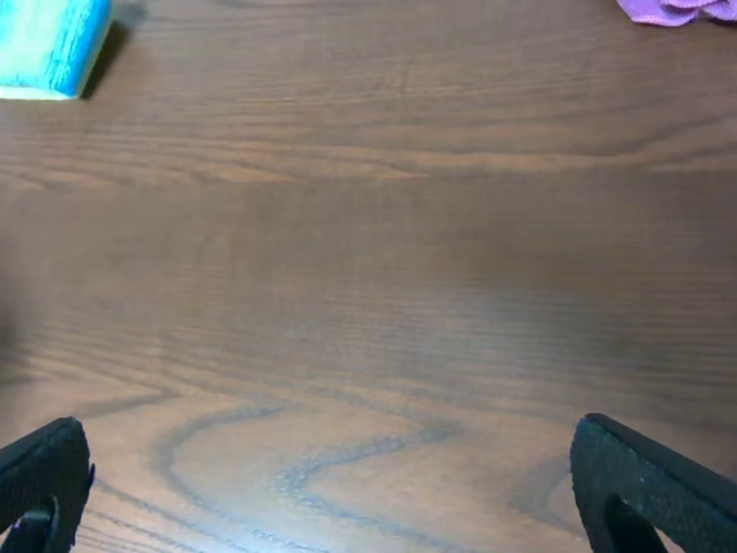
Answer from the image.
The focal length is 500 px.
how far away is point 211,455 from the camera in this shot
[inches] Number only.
12.7
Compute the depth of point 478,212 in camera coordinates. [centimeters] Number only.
35.8
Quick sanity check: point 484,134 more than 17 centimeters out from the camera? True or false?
True
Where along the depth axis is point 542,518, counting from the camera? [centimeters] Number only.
27.7
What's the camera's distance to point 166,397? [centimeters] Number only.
34.7
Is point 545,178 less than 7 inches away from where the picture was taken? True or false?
False
